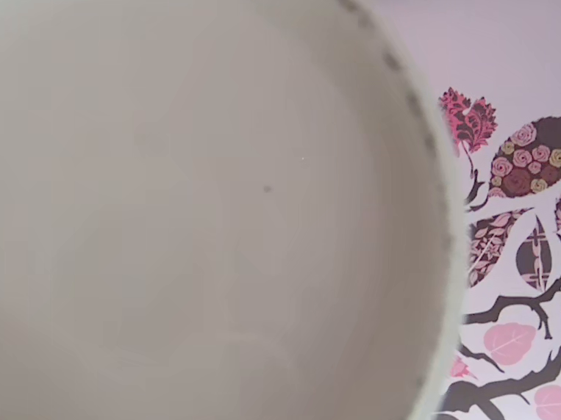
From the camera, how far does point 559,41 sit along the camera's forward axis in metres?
0.752

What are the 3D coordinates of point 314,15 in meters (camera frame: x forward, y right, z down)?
(0.064, 0.003, -0.021)

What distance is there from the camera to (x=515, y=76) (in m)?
0.745

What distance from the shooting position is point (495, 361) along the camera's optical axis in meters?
0.708

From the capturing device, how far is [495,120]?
73.8cm

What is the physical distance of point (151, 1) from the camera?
60mm

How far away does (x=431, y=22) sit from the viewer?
74.7cm

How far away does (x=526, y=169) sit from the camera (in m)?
0.734

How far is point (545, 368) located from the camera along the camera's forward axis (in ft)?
2.328

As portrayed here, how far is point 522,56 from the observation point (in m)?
0.748
